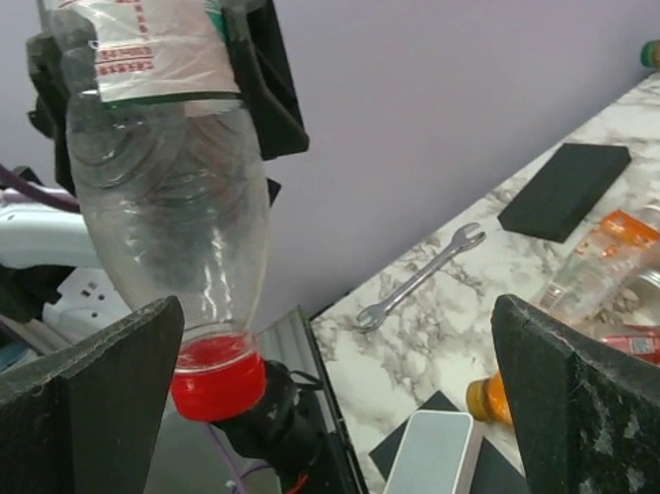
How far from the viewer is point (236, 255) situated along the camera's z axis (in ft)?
0.540

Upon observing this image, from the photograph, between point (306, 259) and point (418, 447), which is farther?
point (306, 259)

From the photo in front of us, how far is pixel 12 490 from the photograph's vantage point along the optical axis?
80mm

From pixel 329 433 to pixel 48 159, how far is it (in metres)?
0.495

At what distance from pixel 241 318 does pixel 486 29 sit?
718 millimetres

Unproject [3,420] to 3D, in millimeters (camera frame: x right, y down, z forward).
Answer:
(-46, 25, 78)

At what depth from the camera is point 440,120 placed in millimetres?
793

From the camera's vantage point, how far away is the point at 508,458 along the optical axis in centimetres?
46.1

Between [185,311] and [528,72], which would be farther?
[528,72]

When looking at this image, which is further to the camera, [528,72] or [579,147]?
[528,72]

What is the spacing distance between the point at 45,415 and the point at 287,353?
2.385 feet

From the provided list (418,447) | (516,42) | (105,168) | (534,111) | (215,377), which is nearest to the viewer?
(105,168)

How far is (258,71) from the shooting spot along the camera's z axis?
0.536 feet

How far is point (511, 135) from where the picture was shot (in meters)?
0.826

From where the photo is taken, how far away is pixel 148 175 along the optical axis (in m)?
0.149

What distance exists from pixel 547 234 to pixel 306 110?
365mm

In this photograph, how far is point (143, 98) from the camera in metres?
0.138

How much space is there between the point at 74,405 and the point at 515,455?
0.447 m

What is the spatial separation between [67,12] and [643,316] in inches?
21.12

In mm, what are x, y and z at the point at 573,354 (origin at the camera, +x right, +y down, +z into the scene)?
(44, 19, 94)

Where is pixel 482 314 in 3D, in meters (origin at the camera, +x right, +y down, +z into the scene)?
(0.183, 0.080, 0.631)

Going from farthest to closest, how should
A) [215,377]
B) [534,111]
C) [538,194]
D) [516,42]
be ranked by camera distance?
[534,111] → [516,42] → [538,194] → [215,377]

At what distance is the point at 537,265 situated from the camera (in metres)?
0.636
